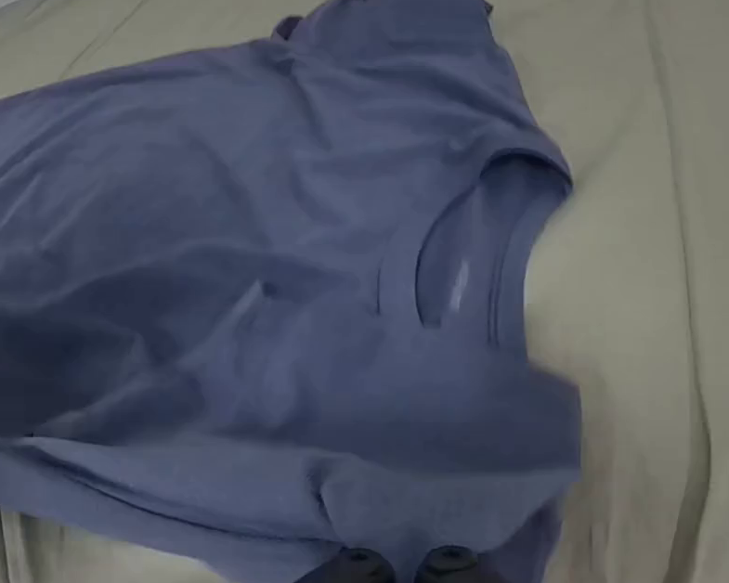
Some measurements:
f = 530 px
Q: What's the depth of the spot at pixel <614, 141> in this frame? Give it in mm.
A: 304 mm
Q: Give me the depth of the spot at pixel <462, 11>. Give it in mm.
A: 386 mm
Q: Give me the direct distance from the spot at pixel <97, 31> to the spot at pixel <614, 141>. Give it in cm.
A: 68.8 cm
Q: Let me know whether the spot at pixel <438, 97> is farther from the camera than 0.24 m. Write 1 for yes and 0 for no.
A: 1
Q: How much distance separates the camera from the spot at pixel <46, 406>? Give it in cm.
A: 24.5 cm
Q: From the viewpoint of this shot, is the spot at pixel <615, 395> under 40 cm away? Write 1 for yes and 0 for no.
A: 1
